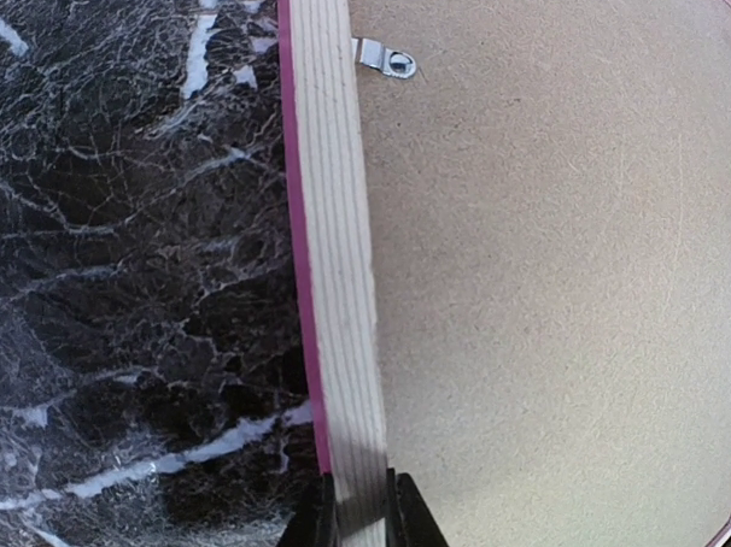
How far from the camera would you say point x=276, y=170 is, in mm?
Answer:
Roughly 102 millimeters.
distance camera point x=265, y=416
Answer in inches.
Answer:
Roughly 4.1 inches.
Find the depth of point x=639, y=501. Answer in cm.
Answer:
Roughly 15.5 centimeters.
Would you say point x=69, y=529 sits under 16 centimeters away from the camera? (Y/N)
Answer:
Y.
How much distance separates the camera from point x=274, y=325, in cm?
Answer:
Roughly 10.4 centimeters.
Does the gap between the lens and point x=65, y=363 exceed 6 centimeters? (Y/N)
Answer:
Y.
